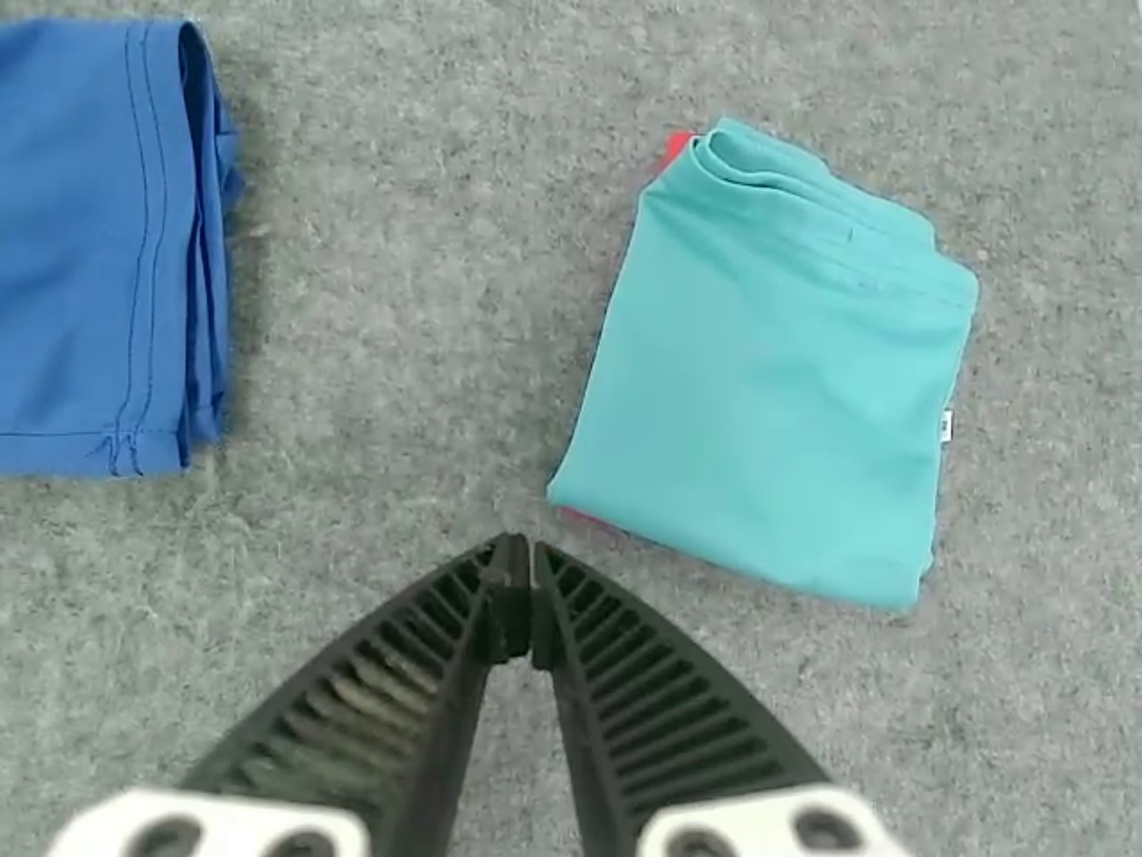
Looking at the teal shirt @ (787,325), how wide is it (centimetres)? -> 13.6
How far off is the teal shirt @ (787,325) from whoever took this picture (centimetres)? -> 31.1
